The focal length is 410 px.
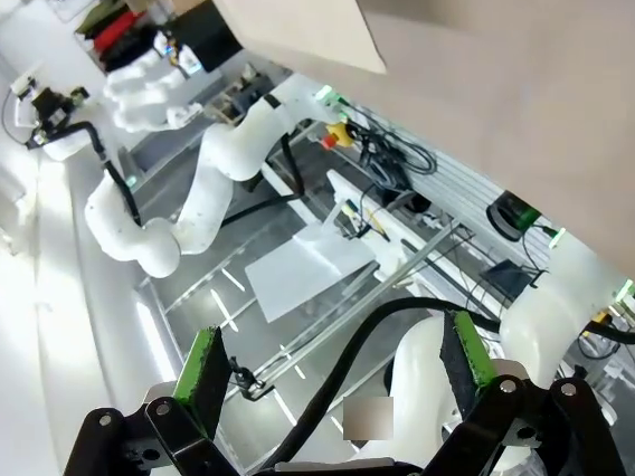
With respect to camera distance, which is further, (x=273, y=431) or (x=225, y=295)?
(x=225, y=295)

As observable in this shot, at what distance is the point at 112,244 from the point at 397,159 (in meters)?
0.77

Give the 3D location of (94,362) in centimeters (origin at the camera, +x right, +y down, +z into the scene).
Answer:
(-155.4, 87.1, 246.3)

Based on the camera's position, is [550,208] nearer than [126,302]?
Yes

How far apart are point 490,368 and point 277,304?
4.207ft

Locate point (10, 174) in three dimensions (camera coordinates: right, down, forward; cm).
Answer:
(-278.9, -57.0, 293.8)

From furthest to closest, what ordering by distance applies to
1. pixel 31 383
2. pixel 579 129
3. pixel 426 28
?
pixel 31 383 > pixel 426 28 > pixel 579 129

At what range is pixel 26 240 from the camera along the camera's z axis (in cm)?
266.6

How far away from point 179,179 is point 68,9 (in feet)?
9.81

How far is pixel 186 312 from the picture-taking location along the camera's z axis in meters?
4.00

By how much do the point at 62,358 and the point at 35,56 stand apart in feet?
15.18

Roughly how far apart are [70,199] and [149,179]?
1358mm

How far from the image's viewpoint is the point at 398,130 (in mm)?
961

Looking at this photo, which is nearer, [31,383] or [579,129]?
[579,129]

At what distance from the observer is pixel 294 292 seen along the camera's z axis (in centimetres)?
135.7

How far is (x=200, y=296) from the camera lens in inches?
160.03

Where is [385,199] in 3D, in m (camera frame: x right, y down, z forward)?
(0.211, -0.120, 1.257)

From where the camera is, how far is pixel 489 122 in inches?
16.77

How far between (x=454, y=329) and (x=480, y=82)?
35.2cm

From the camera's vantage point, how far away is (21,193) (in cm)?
298.4

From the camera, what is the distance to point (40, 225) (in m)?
3.00

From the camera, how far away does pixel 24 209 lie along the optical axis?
9.505 feet

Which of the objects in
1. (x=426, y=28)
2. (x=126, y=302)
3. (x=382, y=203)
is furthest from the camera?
(x=126, y=302)
